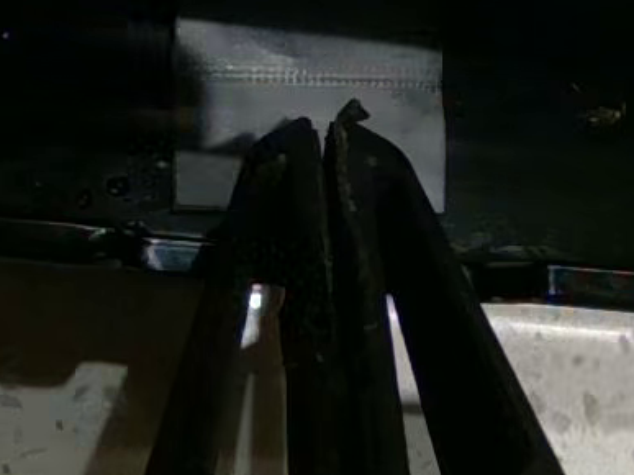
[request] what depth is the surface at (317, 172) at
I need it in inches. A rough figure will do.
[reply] Looks like 5 in.
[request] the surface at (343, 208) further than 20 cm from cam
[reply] no
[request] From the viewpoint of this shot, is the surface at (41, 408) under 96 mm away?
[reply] no
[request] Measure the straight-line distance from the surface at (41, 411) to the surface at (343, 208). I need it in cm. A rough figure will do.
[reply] Straight line: 7 cm.
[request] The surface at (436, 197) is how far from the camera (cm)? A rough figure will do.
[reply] It's roughly 15 cm from the lens.
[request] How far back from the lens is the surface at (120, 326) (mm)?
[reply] Roughly 158 mm from the viewpoint.
